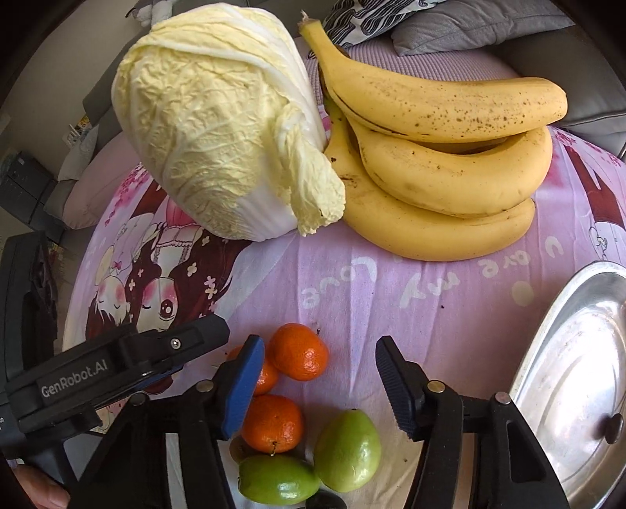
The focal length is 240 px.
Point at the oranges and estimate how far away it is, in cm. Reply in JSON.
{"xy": [299, 351], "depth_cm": 12.5}
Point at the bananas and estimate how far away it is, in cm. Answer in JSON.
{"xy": [450, 157], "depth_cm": 10.4}
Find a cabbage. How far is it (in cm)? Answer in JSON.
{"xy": [219, 129], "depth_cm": 7.3}
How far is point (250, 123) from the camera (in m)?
0.08
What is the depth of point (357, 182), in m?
0.13
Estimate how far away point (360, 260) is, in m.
0.16
